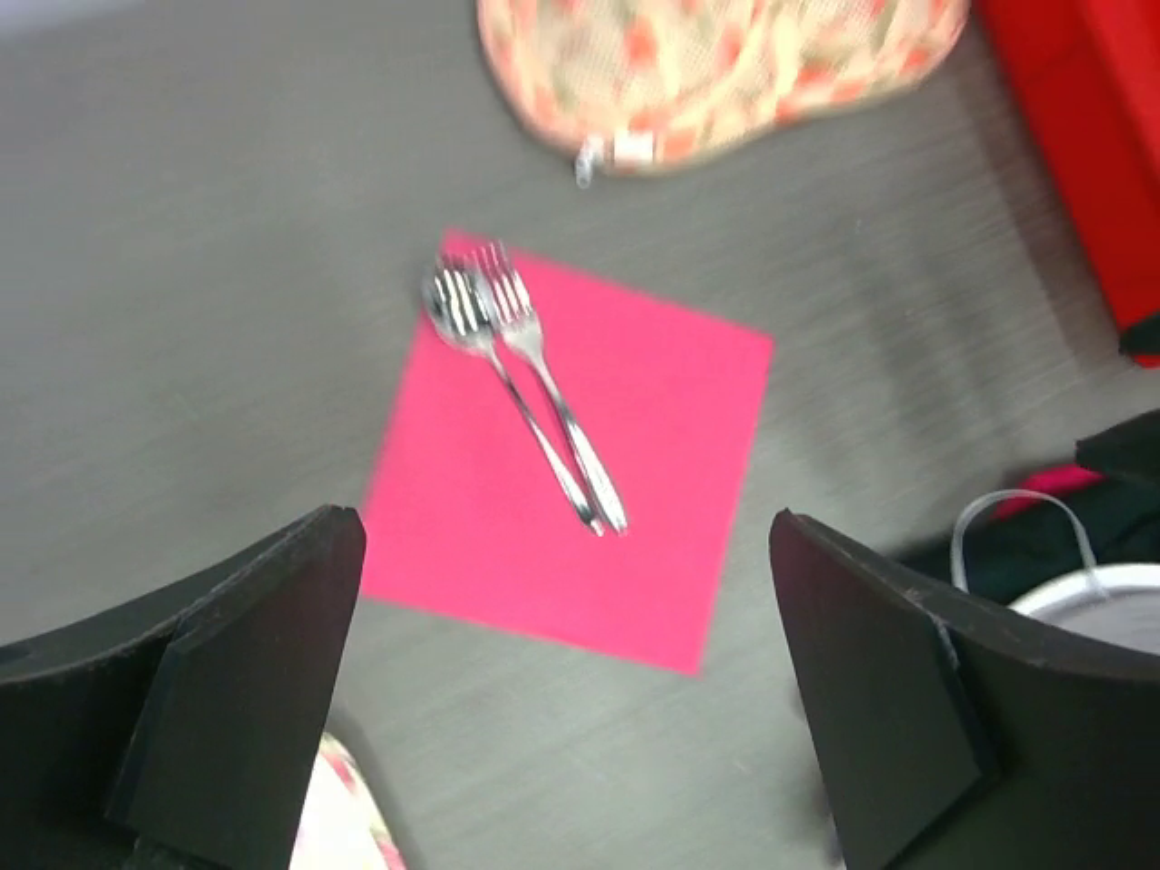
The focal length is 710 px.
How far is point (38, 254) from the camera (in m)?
0.359
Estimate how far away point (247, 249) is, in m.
0.377
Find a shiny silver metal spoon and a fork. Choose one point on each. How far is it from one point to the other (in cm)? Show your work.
Shiny silver metal spoon: pixel (454, 299), depth ≈ 38.6 cm
Fork: pixel (517, 321), depth ≈ 39.4 cm
Difference in the image plane ≈ 3.5 cm
Depth difference = 39.4 - 38.6 = 0.8 cm
Distance = √(difference in the image plane² + depth difference²) = √(3.5² + 0.8²) = 3.6 cm
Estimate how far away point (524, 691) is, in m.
0.382
